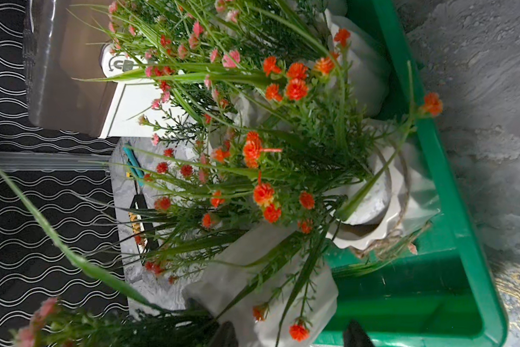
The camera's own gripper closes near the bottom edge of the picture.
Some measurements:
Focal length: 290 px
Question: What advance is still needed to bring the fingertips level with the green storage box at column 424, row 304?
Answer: Approximately 10.2cm.

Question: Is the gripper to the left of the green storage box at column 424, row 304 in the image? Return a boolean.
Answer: True

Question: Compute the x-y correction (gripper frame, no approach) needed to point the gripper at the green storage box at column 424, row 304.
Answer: 10.5cm to the right and 10.2cm down.

